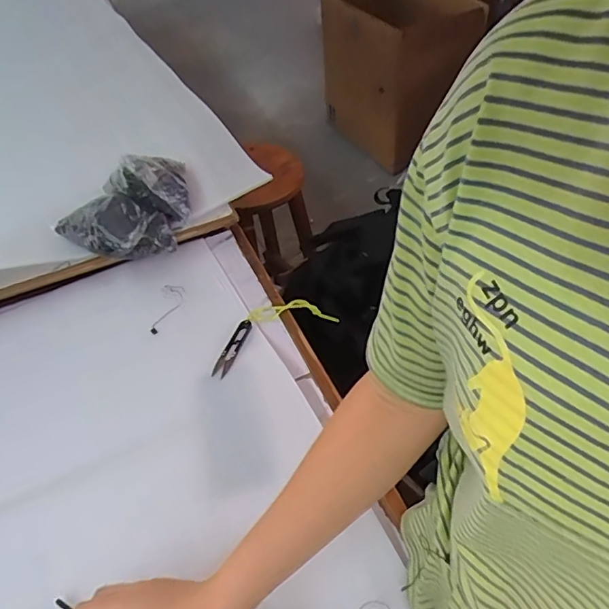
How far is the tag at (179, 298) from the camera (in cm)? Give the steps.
Edge pixels: (170, 285), (155, 335)
Real size ~ 7.8 cm
Apparent size = sqrt((170 - 155)**2 + (335 - 285)**2) = 52 px
Focal length ~ 520 px
Distance from the camera = focal length * real size / apparent size = 520 * 7.8 / 52 = 78.0 cm
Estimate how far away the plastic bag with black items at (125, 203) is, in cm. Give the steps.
Edge pixels: (58, 221), (187, 220)
Real size ~ 20.2 cm
Apparent size = sqrt((187 - 58)**2 + (221 - 220)**2) = 129 px
Distance from the camera = focal length * real size / apparent size = 520 * 20.2 / 129 = 81.4 cm
